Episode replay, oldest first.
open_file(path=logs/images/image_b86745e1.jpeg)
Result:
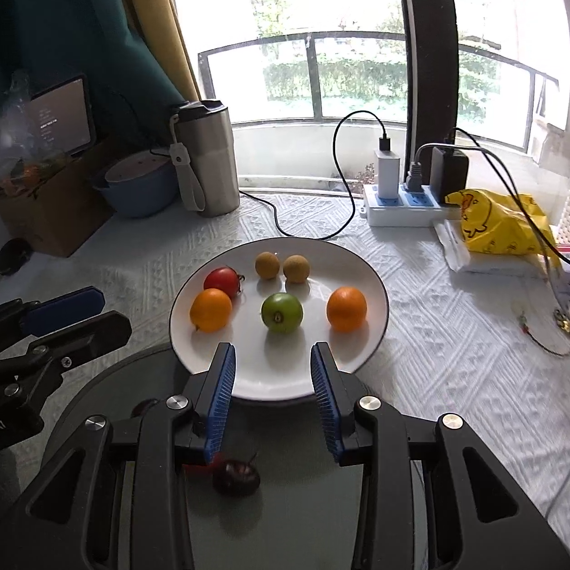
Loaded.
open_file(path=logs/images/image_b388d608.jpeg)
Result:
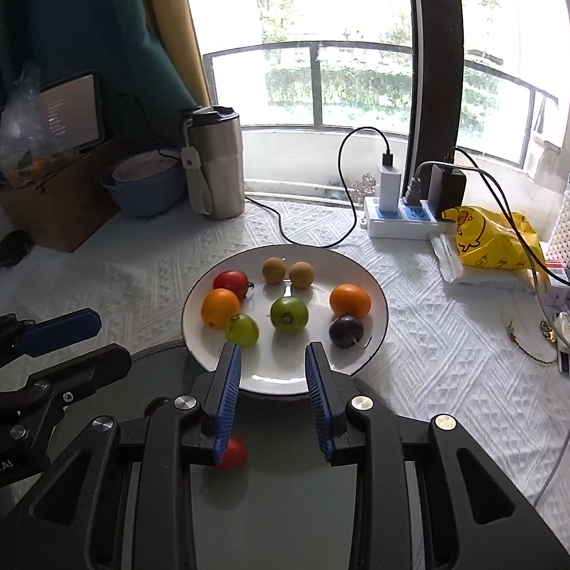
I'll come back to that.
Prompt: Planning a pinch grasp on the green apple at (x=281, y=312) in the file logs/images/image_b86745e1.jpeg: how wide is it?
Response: 1.3 in.

